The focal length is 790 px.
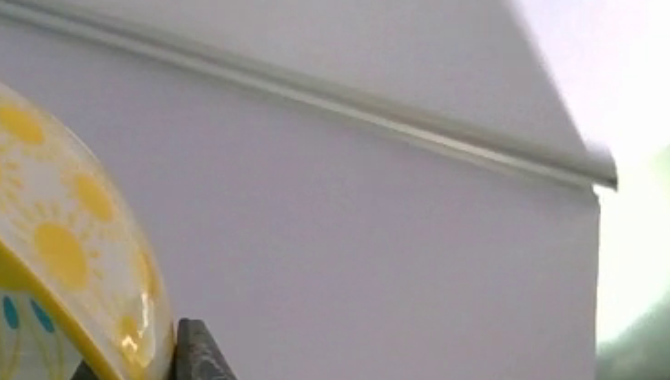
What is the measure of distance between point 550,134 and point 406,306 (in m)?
0.273

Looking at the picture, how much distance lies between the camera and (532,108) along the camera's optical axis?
3.139 feet

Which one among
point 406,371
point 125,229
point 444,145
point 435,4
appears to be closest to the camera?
point 125,229

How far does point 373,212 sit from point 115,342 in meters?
0.845

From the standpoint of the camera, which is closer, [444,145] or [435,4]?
[435,4]

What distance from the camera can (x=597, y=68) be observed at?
0.880 m

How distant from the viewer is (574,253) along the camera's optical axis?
3.383ft

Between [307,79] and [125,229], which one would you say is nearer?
[125,229]

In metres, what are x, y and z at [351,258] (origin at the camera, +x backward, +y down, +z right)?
(-0.912, 0.079, 0.014)

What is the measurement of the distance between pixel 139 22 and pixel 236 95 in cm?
13.9

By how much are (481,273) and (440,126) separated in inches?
7.09

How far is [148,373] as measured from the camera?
0.103 metres

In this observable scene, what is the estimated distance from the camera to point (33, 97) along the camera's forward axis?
0.828m

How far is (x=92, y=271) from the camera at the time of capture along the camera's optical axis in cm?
10.5

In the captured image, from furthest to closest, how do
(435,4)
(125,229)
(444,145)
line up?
(444,145)
(435,4)
(125,229)

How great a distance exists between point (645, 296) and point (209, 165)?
1335 millimetres

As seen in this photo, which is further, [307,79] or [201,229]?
[307,79]

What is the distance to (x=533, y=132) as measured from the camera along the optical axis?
3.297 ft

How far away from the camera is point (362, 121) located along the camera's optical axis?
0.966 meters

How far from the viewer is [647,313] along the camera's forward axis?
1965 mm

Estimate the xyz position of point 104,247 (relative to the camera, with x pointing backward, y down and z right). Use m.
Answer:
(-0.112, 0.008, -0.034)

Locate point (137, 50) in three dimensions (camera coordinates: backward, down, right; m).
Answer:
(-0.884, -0.160, -0.226)

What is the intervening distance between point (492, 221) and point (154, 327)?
910 mm
